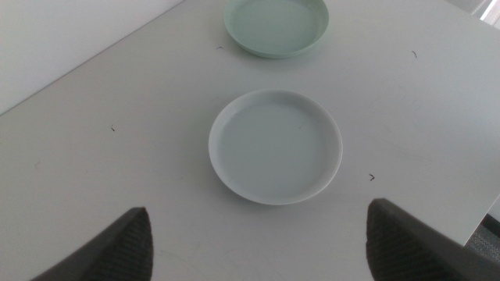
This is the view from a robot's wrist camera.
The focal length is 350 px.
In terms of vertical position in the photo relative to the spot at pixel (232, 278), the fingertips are further up.
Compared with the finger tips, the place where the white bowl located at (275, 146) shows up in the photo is higher.
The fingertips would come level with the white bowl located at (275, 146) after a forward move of 39.2 cm.
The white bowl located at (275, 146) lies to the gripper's right.
